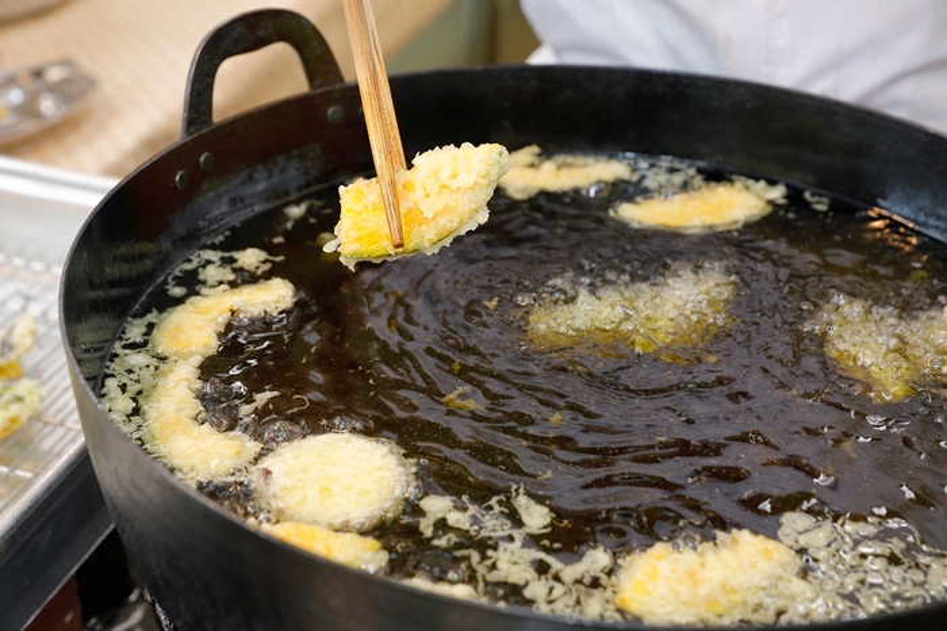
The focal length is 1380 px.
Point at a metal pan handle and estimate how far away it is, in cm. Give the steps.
Position in the image: (249, 42)
Endpoints: (184, 91), (318, 31)
Span in pixels = sqrt((318 - 184)**2 + (91 - 31)**2) = 147 px
True span ~ 7.4 cm
Depth = focal length * true span / span in pixels = 1380 * 7.4 / 147 = 69.5 cm
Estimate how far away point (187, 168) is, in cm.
69.0
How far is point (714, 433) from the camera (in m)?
0.586
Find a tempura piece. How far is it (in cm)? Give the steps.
Position in the image: (640, 312)
Endpoints: (529, 331), (732, 295)
Span in pixels = sqrt((732 - 529)**2 + (331 - 295)**2) = 206 px
True span ~ 9.8 cm
Depth = focal length * true span / span in pixels = 1380 * 9.8 / 206 = 65.7 cm
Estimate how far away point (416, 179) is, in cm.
59.0
